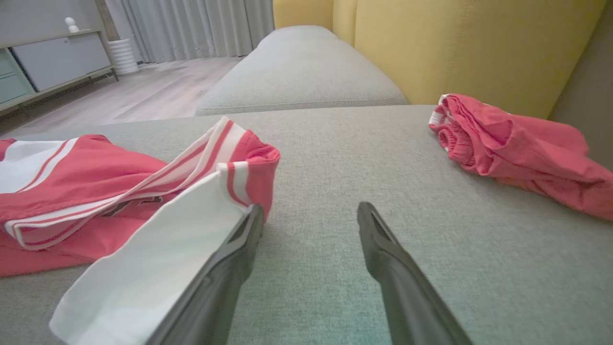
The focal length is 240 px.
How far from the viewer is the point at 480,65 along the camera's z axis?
1.554ft

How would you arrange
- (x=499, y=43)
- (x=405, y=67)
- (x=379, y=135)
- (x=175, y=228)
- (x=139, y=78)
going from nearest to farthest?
(x=175, y=228) → (x=379, y=135) → (x=499, y=43) → (x=405, y=67) → (x=139, y=78)

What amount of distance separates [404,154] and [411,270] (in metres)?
0.213

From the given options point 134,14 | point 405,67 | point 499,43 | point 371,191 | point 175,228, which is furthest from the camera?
point 134,14

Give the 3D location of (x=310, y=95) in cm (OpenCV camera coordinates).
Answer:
(0.6, -23.4, 57.0)

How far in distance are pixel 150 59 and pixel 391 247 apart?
428.8 centimetres

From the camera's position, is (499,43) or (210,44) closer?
(499,43)

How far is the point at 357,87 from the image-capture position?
0.583 metres

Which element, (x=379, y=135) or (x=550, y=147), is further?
(x=379, y=135)

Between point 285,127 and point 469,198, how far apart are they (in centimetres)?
23.3

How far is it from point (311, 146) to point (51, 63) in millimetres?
2654

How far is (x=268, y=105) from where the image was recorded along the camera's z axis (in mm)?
565

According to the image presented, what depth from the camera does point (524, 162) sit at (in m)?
0.183

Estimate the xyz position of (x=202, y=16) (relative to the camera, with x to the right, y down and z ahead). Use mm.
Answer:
(-1355, -2256, 2971)

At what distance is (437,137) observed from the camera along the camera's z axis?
292 millimetres

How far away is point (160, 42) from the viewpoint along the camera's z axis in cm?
311.4

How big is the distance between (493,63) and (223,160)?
59.0 cm

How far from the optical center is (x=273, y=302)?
146mm

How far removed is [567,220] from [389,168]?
14.9 centimetres

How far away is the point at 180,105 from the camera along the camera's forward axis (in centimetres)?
165.2

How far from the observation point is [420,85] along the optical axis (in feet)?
1.895

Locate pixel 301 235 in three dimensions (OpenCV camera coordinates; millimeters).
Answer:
(-5, 33, 179)

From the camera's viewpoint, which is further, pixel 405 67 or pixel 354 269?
pixel 405 67
